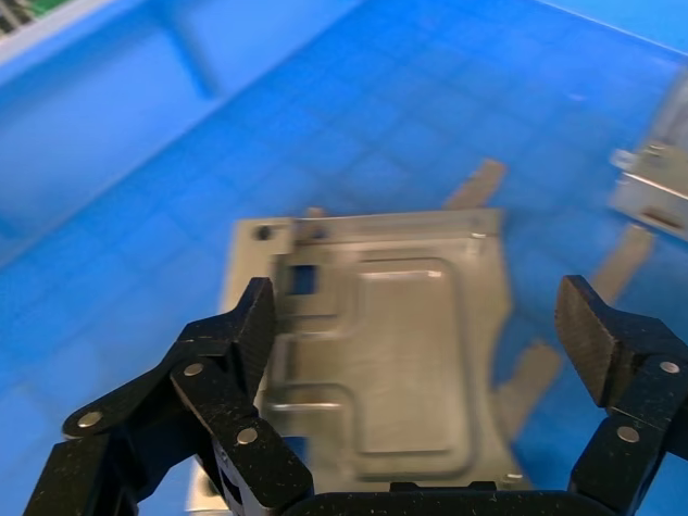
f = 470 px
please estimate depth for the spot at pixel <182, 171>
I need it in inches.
Close to 10.5 in.

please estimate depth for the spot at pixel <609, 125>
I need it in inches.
Close to 9.5 in.

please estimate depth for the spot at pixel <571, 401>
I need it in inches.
Close to 6.9 in.

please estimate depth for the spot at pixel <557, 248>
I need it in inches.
Close to 8.2 in.

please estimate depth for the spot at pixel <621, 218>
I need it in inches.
Close to 8.3 in.

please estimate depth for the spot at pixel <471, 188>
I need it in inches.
Close to 9.1 in.

